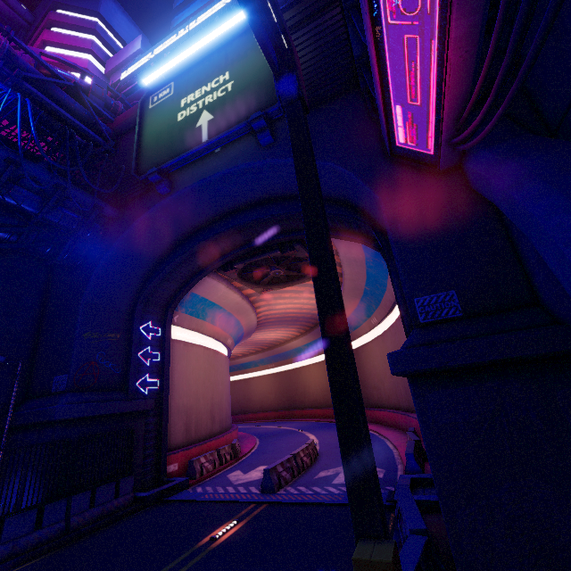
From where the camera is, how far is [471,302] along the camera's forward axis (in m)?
6.48

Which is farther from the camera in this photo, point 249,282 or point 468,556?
point 249,282

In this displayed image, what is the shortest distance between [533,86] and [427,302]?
586 centimetres

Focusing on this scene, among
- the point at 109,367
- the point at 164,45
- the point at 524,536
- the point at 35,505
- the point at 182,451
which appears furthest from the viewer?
the point at 164,45

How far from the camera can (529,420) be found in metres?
5.19

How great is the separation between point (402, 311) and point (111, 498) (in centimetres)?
1286

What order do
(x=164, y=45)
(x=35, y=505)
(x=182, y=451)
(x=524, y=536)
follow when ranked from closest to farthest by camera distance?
(x=524, y=536), (x=35, y=505), (x=182, y=451), (x=164, y=45)

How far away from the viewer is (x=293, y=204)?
1262cm

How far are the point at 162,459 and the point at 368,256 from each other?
15095mm

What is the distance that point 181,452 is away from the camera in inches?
625

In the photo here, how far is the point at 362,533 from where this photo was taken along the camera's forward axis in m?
1.75

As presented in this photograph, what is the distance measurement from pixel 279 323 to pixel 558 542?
31514mm

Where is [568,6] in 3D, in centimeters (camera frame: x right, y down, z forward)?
(531, -522, 535)

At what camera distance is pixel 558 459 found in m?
4.90

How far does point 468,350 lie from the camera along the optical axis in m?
5.64

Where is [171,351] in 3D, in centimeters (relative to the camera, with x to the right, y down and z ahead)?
(-708, 414, 1777)

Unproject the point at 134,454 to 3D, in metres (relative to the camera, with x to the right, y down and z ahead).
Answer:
(-6.83, 7.63, 12.89)

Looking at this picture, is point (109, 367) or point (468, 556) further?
point (109, 367)

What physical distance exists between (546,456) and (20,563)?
13162 mm

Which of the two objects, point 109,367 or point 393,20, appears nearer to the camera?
point 393,20

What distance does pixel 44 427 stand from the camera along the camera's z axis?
10.8 m

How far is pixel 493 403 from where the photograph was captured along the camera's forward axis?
5.47 m

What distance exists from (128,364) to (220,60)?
48.2 ft
